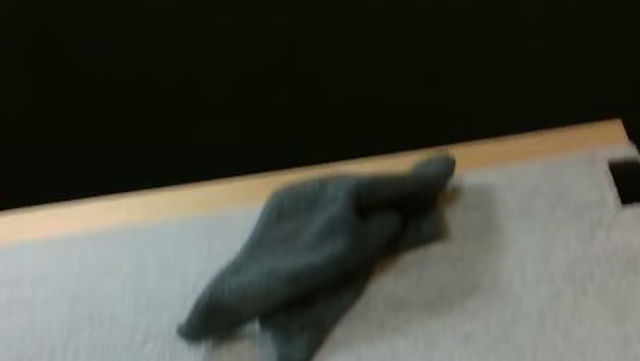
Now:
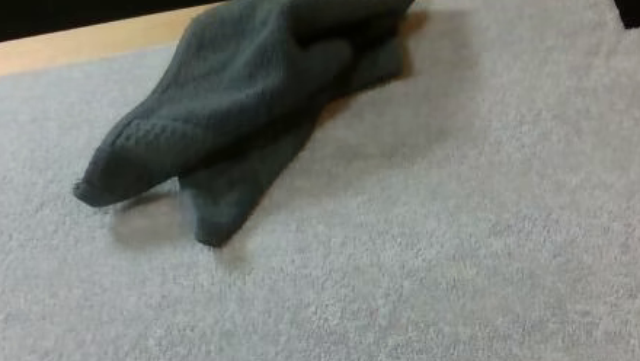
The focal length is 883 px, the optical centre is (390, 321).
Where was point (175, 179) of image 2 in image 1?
[255, 321]
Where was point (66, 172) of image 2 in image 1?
[165, 313]
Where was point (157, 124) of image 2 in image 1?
[246, 279]
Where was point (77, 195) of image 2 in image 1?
[179, 335]
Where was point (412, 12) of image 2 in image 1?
[449, 187]
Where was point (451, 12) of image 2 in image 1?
[480, 187]
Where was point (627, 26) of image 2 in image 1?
[624, 203]
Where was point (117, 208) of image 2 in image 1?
[208, 345]
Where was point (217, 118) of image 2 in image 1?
[292, 276]
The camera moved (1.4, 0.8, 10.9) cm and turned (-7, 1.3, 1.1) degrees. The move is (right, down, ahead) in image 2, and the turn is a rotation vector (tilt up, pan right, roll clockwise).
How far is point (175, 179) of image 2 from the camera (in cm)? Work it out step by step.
Same point in image 1: (255, 321)
Lens distortion: small
Without the rotation = (255, 321) rotated by (7, -1.3, -1.1) degrees = (232, 215)
Shift in x = 232 − 175 = 57 px
Pixels from centre = 232 − 390 = -158 px
Depth = (focal length × move right − pixels from centre × move ahead) / shift = (883 × 1.4 − (-158) × 10.9) / 57 = (1236.2 − (-1722.2)) / 57 = 2958.4 / 57 = 51.9 cm
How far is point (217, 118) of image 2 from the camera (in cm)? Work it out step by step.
Same point in image 1: (292, 276)
Lens distortion: small
Without the rotation = (292, 276) rotated by (7, -1.3, -1.1) degrees = (268, 168)
Shift in x = 268 − 217 = 51 px
Pixels from centre = 268 − 390 = -122 px
Depth = (focal length × move right − pixels from centre × move ahead) / shift = (883 × 1.4 − (-122) × 10.9) / 51 = (1236.2 − (-1329.8)) / 51 = 2566 / 51 = 50.3 cm
